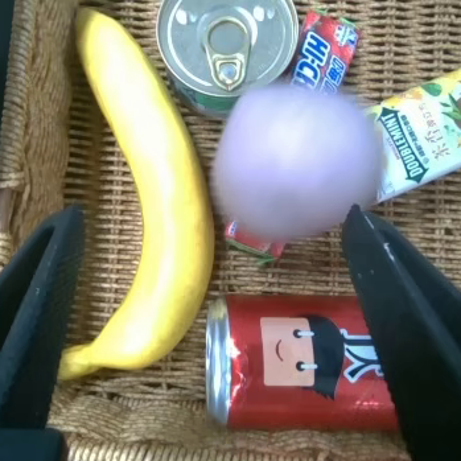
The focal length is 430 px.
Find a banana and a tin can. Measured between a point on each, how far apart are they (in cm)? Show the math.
Banana: pixel (151, 197), depth ≈ 19.8 cm
Tin can: pixel (227, 45), depth ≈ 18.0 cm
Offset in the image plane ≈ 7.1 cm
Depth offset = 19.8 - 18.0 = 1.8 cm
Distance = sqrt(offset in the image plane^2 + depth offset^2) = sqrt(7.1^2 + 1.8^2) = 7.3 cm
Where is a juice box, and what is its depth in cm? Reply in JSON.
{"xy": [448, 124], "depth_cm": 18.6}
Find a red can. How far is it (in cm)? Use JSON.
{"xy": [342, 400], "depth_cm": 16.6}
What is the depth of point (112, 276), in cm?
23.0
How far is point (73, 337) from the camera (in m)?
0.225
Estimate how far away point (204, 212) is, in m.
0.199
